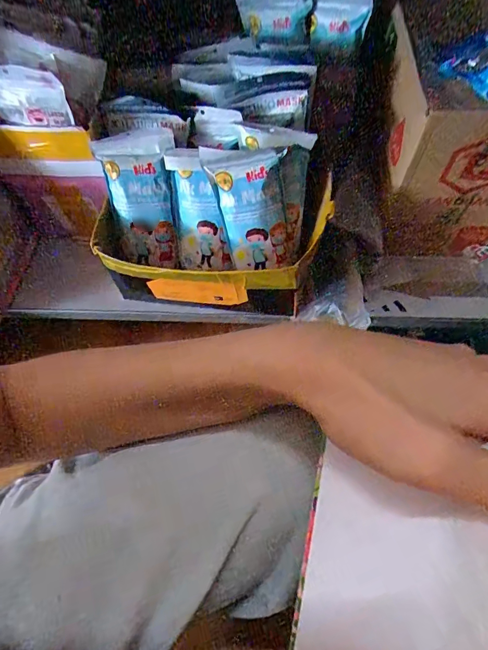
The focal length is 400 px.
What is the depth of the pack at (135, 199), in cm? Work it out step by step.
Opposite edges: (137, 130), (142, 265)
Real size ≈ 18.7 cm
Size in pixels = √((142 - 137)² + (265 - 130)²) = 135 px
Distance = focal length × real size / size in pixels = 400 × 18.7 / 135 = 55.4 cm
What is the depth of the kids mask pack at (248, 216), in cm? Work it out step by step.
Opposite edges: (242, 151), (242, 270)
Real size ≈ 15.7 cm
Size in pixels = 270 - 151 = 119 px
Distance = focal length × real size / size in pixels = 400 × 15.7 / 119 = 52.8 cm
